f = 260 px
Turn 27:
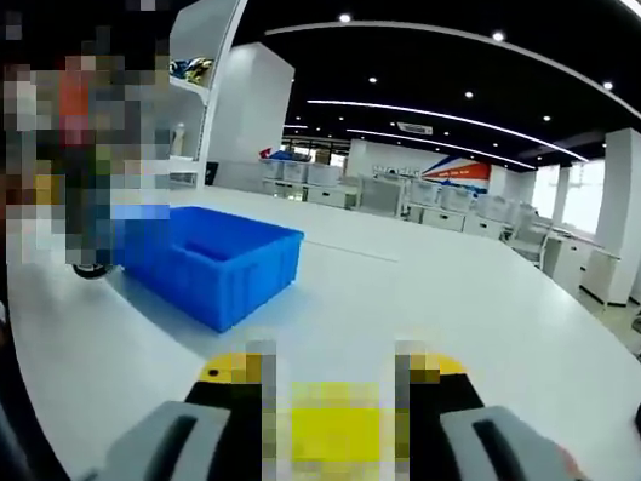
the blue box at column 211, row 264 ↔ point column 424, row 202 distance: 7.6 ft.
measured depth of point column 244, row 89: 8.0 ft.
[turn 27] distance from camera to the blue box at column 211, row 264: 0.7 ft.
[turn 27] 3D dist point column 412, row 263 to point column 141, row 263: 1.6 ft.
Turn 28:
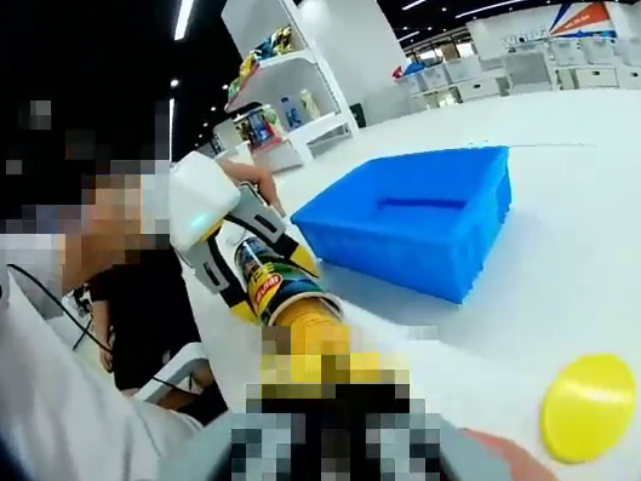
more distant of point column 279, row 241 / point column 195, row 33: Point column 195, row 33.
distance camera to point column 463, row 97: 5.9 ft.
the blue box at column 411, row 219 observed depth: 1.1 ft.
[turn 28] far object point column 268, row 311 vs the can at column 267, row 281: The can at column 267, row 281.
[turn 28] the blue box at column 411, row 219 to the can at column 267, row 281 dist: 0.7 ft.
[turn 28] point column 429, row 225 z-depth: 1.0 ft.
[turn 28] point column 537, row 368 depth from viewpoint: 0.3 ft.
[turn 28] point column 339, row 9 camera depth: 6.6 ft.
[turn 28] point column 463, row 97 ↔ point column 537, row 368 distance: 8.1 ft.
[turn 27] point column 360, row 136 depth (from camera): 16.4 ft.
